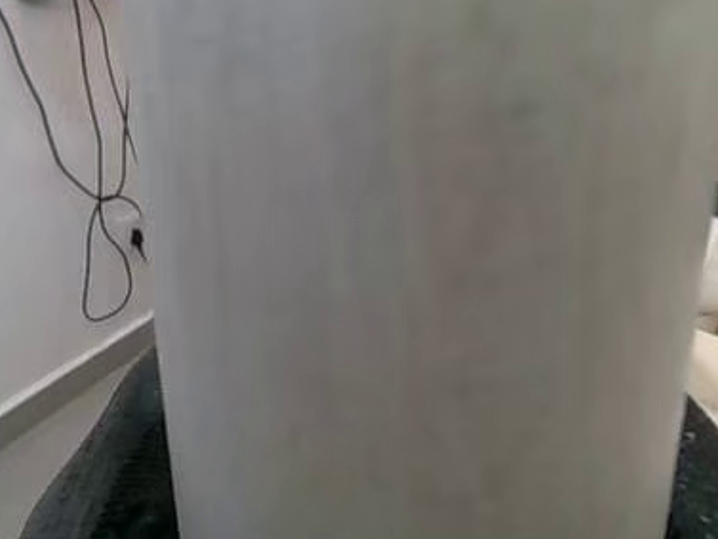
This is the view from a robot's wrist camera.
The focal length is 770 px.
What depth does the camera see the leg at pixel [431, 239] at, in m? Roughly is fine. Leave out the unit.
0.05
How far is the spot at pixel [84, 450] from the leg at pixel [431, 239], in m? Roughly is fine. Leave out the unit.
0.04
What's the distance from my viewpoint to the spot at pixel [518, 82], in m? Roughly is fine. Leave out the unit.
0.05
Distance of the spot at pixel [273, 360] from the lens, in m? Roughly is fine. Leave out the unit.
0.05
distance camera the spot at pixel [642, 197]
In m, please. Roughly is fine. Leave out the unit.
0.06
